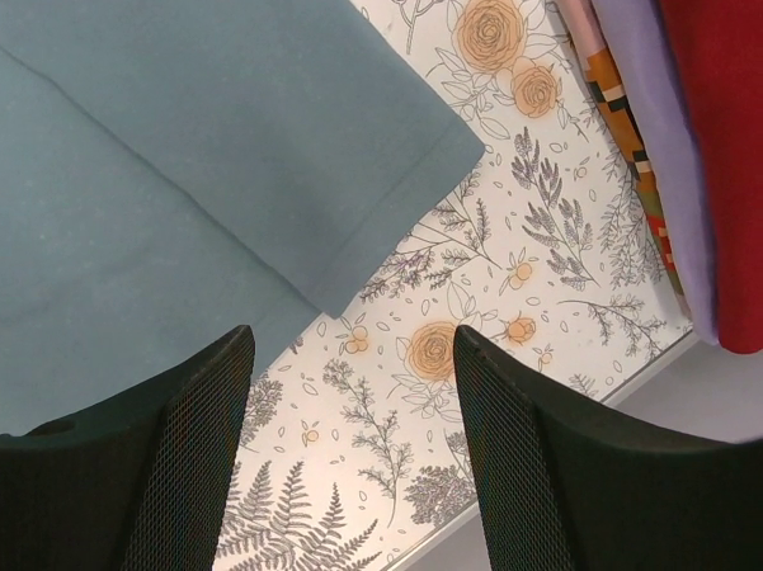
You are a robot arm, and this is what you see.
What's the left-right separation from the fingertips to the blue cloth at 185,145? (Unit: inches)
Left by 3.3 in.
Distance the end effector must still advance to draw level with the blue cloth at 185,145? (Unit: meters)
0.125 m.
